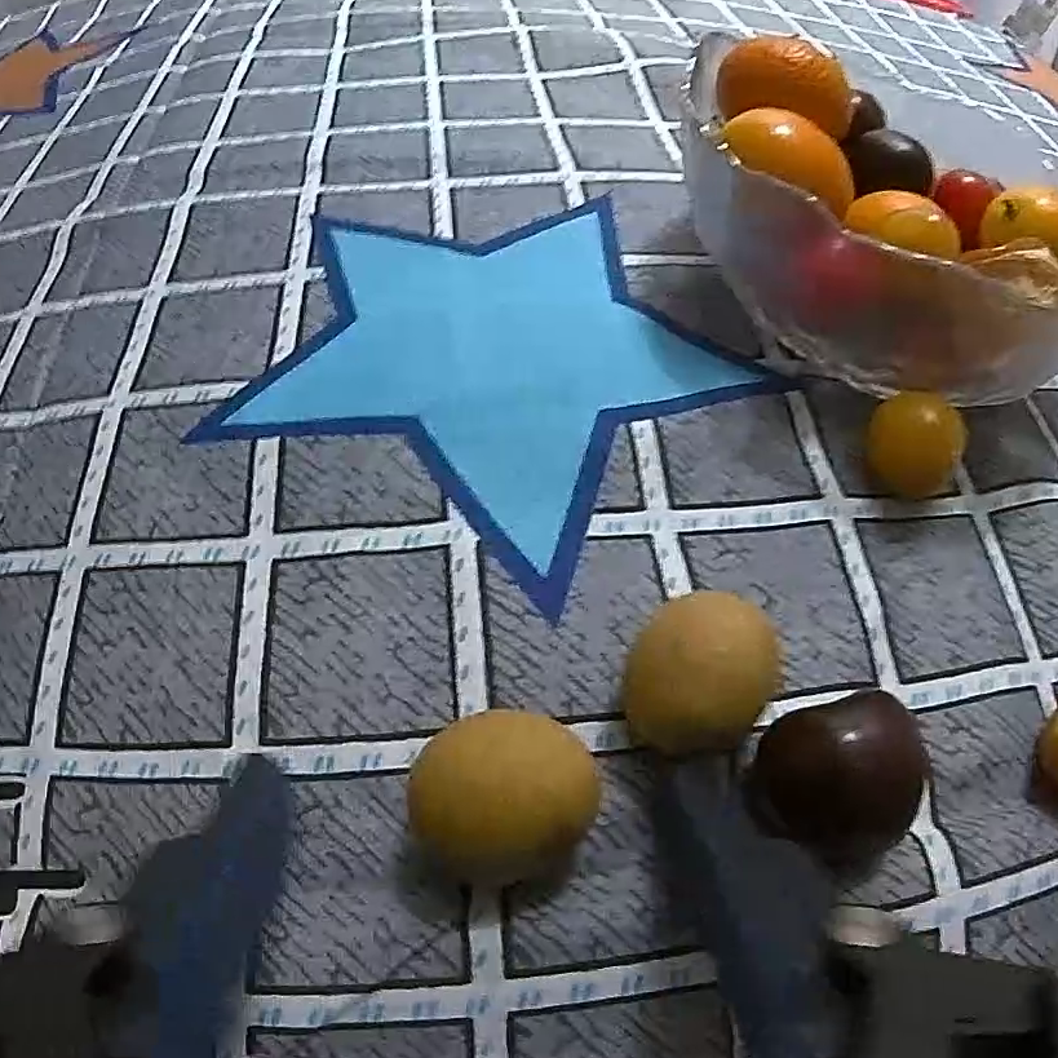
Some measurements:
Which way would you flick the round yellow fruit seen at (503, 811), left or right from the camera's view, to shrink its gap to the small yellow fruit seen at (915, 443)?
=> Right
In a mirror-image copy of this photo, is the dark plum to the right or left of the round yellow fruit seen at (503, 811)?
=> Left
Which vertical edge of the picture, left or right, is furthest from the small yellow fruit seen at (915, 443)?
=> Left
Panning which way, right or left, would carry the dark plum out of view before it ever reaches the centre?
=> Left
